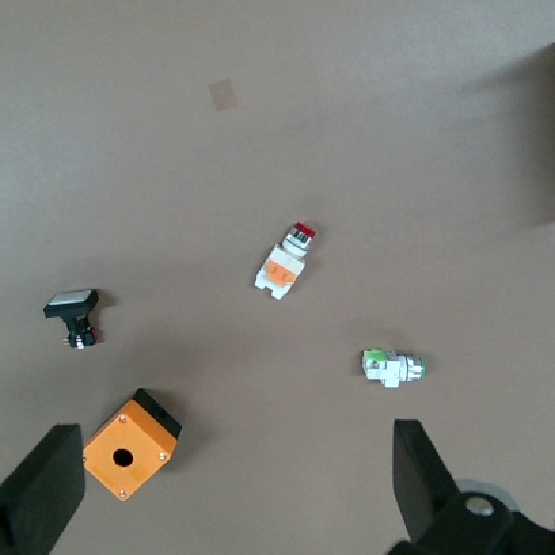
sideways alignment to the orange box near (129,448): left 14.4 cm
Cam-frame end effector up/down to face the orange box: down
axial distance tip to the orange box: 37.7 cm
